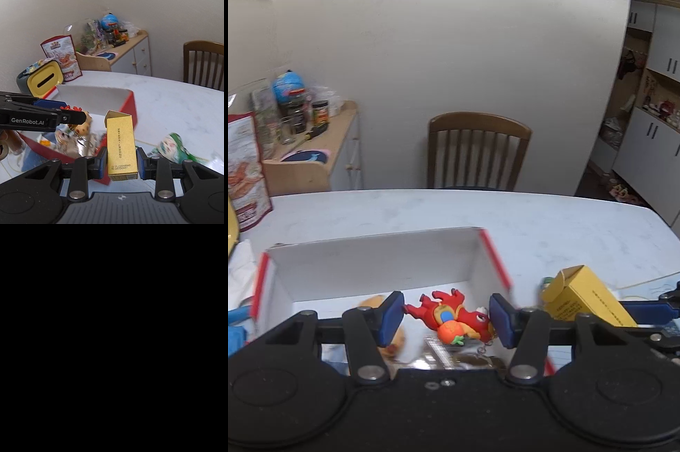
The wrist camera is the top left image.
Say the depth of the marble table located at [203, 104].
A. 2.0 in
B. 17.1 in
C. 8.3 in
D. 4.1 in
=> B
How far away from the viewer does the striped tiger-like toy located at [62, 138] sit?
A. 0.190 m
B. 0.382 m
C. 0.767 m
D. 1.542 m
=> B
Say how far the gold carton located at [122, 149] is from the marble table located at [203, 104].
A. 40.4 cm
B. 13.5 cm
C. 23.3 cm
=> A
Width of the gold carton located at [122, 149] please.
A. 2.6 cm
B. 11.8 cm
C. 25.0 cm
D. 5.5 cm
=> A
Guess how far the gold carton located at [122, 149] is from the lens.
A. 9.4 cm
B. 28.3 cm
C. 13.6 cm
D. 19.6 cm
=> C
